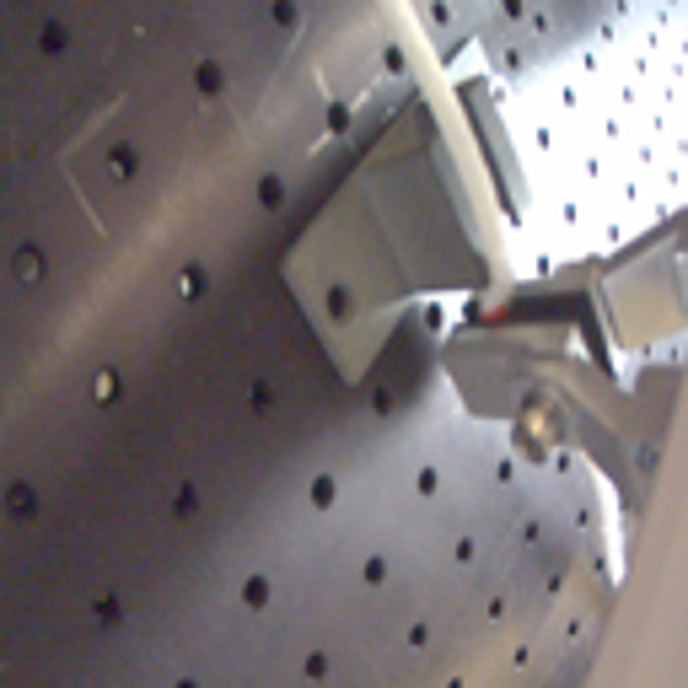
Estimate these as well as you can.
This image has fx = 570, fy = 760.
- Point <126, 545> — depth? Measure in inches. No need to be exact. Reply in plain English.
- Relative to the camera, point <126, 545> sits at a depth of 4 in.
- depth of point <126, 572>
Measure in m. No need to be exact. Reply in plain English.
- Point <126, 572> has a depth from the camera of 0.11 m.
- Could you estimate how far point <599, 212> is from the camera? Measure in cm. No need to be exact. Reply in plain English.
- The range from the camera to point <599, 212> is 21 cm.
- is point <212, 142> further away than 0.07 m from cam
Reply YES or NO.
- YES
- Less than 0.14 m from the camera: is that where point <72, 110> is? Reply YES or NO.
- YES
